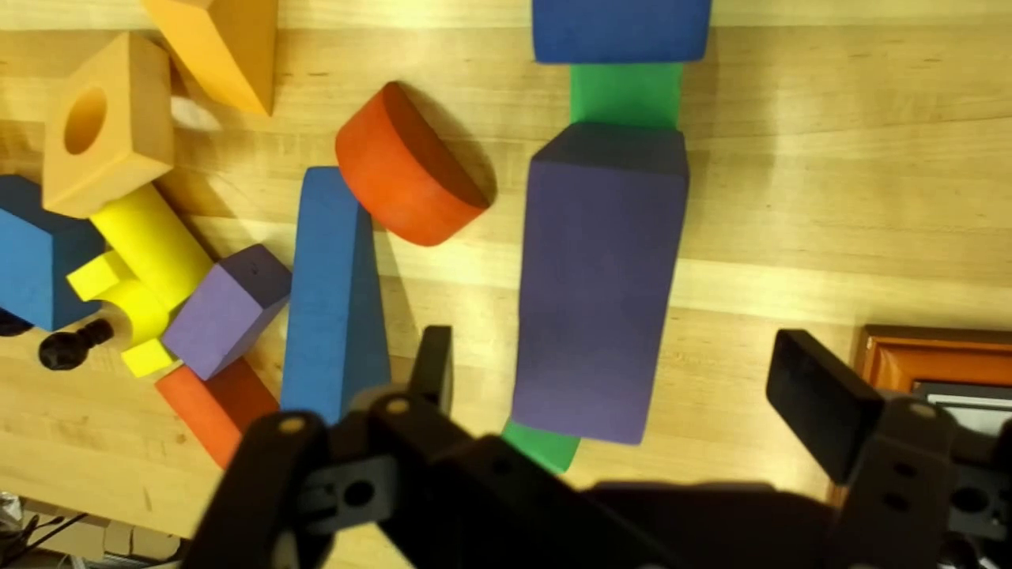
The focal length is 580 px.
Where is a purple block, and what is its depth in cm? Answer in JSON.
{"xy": [598, 293], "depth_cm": 14.0}
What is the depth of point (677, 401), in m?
0.316
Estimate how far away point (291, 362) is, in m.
0.310
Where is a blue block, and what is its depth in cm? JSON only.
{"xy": [621, 31], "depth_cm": 11.9}
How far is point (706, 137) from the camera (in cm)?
26.4
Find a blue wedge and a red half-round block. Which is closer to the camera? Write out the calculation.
Blue wedge: at (337, 293), depth ≈ 30.6 cm
Red half-round block: at (411, 171), depth ≈ 26.3 cm
Compare the depths: 26.3 < 30.6
Answer: red half-round block
